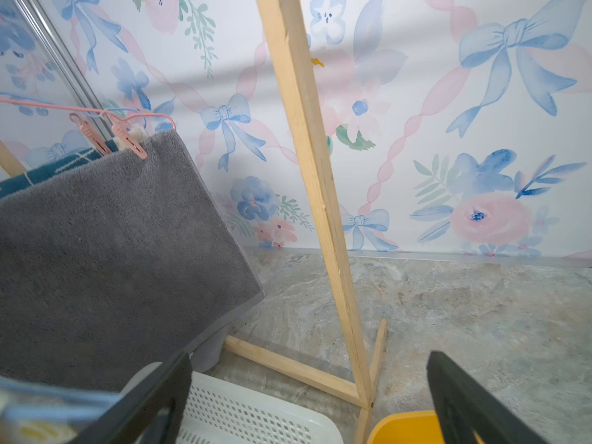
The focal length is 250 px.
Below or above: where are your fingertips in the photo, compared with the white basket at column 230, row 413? above
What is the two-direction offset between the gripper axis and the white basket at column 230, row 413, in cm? left 12.1, down 30.6
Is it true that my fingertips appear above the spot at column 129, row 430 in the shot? yes
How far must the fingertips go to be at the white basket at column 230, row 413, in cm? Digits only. 35.9
